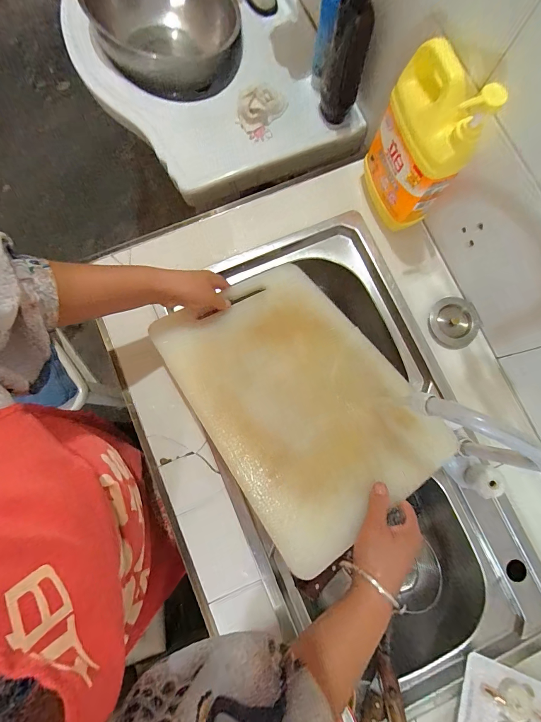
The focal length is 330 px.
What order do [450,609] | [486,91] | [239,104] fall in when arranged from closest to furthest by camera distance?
[486,91], [450,609], [239,104]

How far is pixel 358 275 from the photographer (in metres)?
0.600

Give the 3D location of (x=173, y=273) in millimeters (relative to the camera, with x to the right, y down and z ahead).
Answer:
(-127, -115, 436)

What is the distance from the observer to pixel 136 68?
0.659 meters

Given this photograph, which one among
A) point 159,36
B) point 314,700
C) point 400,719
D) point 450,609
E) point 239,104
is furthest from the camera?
point 159,36

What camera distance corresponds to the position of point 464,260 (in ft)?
1.908

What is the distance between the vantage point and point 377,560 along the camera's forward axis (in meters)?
0.341

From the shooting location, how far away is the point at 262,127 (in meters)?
0.649

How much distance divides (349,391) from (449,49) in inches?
16.82

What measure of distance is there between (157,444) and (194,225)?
0.384 m

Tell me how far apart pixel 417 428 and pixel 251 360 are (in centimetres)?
24.8

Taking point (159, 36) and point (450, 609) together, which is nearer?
point (450, 609)

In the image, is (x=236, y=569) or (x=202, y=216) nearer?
(x=236, y=569)

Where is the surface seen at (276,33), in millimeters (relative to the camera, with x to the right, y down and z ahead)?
(14, -699, 709)

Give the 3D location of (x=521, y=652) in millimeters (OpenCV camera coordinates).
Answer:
(365, 424, 483)

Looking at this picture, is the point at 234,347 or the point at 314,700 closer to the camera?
the point at 314,700

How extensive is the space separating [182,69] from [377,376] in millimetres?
704

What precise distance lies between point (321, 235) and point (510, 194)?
29.0 centimetres

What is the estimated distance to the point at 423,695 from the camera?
1.569ft

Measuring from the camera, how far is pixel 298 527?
1.239ft

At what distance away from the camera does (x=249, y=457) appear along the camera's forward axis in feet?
1.354

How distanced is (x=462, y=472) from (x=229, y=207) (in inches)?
23.21

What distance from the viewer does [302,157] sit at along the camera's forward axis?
65.4 cm
